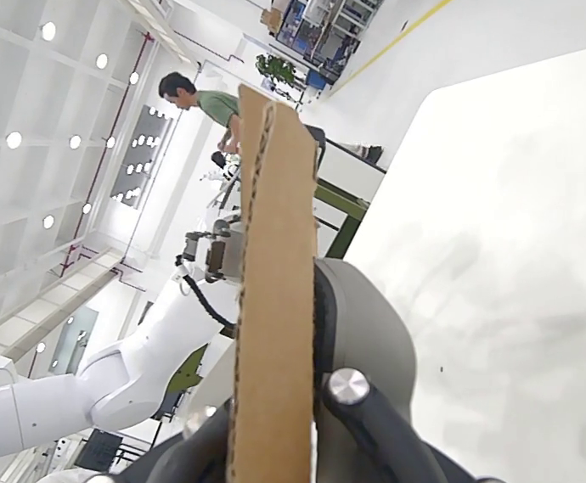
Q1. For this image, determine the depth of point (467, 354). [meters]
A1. It's roughly 0.303 m from the lens.

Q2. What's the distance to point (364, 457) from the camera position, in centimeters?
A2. Approximately 7.4 cm.

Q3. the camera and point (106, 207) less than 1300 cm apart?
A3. yes

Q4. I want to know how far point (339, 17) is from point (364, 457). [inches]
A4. I'd say 193.9 in.

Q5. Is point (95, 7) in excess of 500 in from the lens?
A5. no

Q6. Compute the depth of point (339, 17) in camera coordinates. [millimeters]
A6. I'd estimate 4352 mm.

